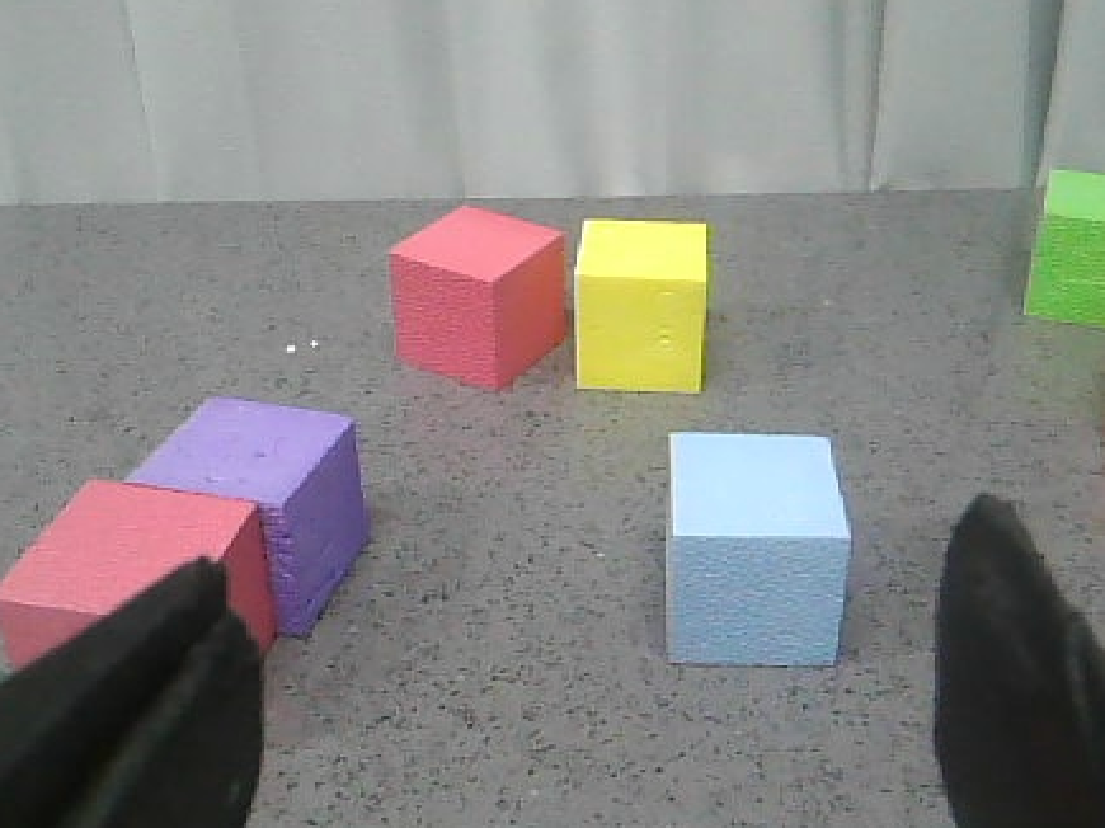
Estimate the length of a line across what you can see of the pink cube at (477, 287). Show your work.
Physical size ≈ 9.1 cm
Edge pixels: (474, 209), (483, 386)
Size in the image = √((483 − 474)² + (386 − 209)²) = 177 px
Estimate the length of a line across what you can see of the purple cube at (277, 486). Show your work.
Physical size ≈ 8.0 cm
Edge pixels: (198, 408), (351, 560)
Size in the image = √((351 − 198)² + (560 − 408)²) = 216 px
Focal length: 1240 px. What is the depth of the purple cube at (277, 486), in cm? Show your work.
Depth = focal length × physical size / size in the image = 1240 × 8.0 / 216 = 45.9 cm
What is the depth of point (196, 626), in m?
0.10
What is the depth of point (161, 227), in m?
0.74
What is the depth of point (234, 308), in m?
0.66
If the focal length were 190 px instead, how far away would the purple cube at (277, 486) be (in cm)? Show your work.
Depth = focal length × physical size / size in the image = 190 × 8.0 / 216 = 7.0 cm
